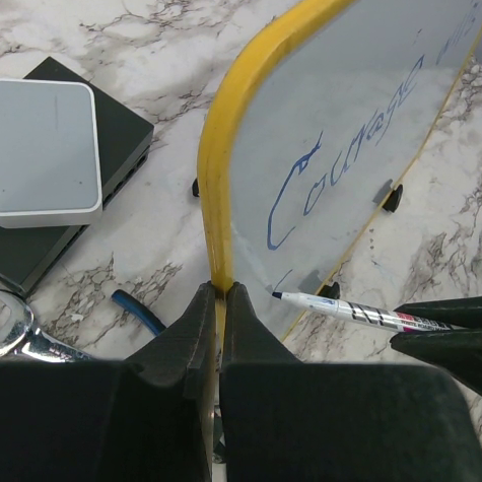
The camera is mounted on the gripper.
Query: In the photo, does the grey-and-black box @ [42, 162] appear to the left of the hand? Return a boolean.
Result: True
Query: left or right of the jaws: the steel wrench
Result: Left.
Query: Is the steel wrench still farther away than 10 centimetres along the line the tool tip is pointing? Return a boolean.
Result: False
